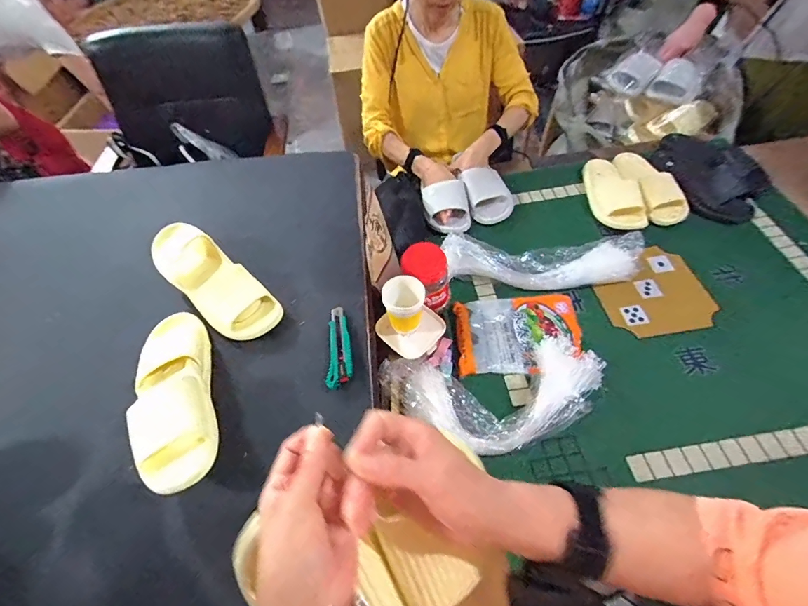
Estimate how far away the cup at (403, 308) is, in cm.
71.7
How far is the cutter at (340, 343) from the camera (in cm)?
67.5
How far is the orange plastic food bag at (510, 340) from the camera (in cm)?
77.9
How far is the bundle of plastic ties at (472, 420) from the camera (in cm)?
68.3
